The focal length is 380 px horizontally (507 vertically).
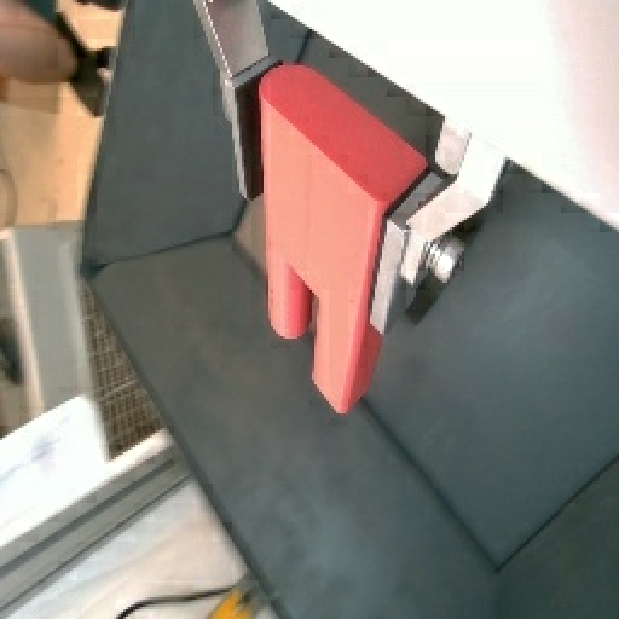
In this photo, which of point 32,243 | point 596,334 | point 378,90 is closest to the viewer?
point 596,334

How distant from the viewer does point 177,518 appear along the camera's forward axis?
540 mm

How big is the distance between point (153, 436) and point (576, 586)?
523 millimetres

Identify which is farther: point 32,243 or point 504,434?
point 32,243

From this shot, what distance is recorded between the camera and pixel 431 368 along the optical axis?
17.96 inches

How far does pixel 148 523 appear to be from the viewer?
1.696ft

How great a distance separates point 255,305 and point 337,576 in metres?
0.291

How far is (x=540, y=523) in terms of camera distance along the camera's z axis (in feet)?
1.343

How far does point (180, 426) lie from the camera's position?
1.674 feet

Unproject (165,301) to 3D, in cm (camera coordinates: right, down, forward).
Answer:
(-20.9, -1.0, 57.5)

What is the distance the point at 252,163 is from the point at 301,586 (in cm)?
40.7

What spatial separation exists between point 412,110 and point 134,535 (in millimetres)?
535

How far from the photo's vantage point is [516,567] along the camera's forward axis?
16.29 inches

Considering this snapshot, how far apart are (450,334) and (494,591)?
0.224 metres

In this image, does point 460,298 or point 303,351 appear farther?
point 303,351

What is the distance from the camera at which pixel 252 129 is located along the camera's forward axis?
5.69 inches

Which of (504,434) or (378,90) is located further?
(378,90)

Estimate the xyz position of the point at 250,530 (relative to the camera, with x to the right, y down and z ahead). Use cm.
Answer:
(-6.4, 20.5, 46.3)

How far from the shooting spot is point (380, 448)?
48.4 cm

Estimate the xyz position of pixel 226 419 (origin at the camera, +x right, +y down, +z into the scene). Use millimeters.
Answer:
(-103, 111, 509)

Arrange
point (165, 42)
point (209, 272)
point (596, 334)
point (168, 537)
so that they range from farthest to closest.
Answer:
point (209, 272)
point (168, 537)
point (165, 42)
point (596, 334)

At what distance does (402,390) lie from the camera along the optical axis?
0.479 metres

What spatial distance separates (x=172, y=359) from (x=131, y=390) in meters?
0.496
